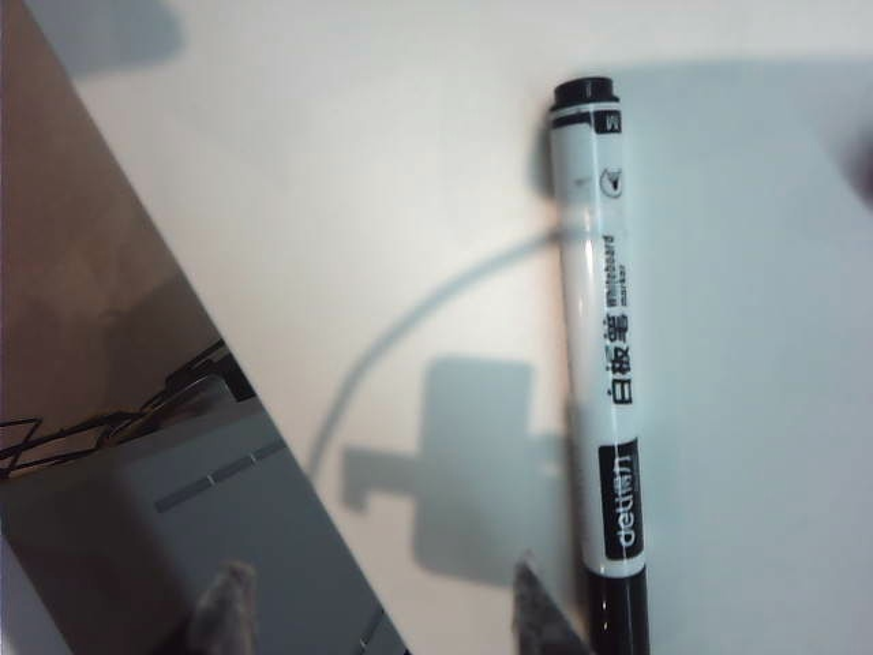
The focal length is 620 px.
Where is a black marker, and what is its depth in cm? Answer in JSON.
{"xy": [600, 355], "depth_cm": 14.0}
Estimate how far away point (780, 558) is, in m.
0.15
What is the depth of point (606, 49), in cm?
14.0
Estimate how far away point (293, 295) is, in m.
0.18
